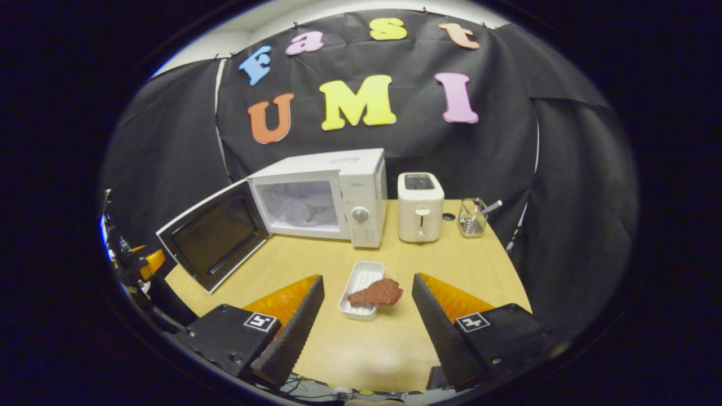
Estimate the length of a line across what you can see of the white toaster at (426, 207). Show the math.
True span ≈ 12.3 cm
Edge pixels: (397, 207), (443, 207)
Span in the image = 443 − 397 = 46 px
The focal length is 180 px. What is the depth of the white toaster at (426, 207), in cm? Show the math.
Distance = focal length × true span / span in the image = 180 × 12.3 / 46 = 48.1 cm
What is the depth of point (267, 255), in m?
0.51
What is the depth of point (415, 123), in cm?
69.9
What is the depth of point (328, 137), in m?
0.83
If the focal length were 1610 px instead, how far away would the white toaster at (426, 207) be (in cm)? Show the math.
Distance = focal length × true span / span in the image = 1610 × 12.3 / 46 = 430.5 cm
